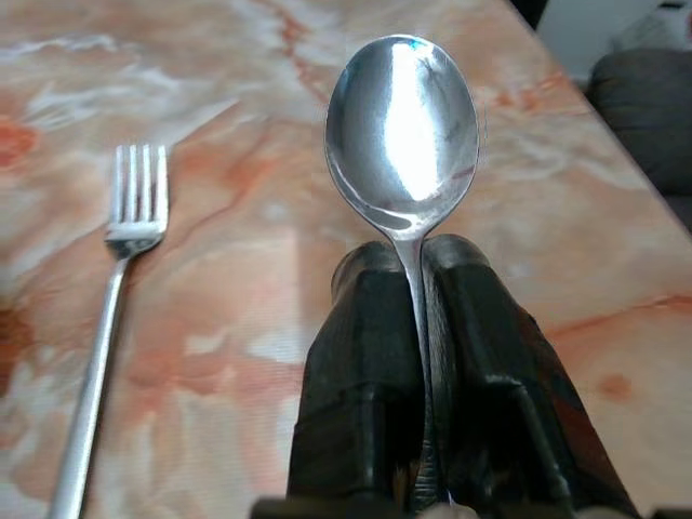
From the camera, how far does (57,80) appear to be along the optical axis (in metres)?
0.25

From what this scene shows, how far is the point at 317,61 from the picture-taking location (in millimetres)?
284

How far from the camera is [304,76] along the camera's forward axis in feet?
0.89

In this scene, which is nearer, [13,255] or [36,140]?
[13,255]

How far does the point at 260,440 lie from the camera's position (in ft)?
0.45

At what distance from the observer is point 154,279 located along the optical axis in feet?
0.56

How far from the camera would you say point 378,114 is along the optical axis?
114mm

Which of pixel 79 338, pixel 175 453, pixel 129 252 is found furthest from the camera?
pixel 129 252

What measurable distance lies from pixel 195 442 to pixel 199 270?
0.07 metres

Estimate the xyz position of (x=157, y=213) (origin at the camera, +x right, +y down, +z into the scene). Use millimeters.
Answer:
(-85, -19, 195)

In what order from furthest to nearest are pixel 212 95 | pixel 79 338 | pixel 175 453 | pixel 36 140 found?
pixel 212 95 > pixel 36 140 > pixel 79 338 > pixel 175 453

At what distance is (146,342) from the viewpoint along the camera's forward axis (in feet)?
0.51

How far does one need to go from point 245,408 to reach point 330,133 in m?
0.09

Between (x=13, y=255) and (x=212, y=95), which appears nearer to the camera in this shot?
(x=13, y=255)

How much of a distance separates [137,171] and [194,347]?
0.10 meters

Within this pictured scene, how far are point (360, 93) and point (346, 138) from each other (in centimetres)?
1.3

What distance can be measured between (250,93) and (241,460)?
0.20m

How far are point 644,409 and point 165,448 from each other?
0.16 m

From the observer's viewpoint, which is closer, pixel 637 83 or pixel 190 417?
pixel 190 417

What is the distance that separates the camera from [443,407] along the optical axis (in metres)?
0.07

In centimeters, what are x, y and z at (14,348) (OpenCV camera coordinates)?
(-11.8, 3.3, 15.2)

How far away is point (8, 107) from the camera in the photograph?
0.23 metres

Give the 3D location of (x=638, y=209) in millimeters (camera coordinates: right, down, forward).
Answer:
(147, -23, 212)
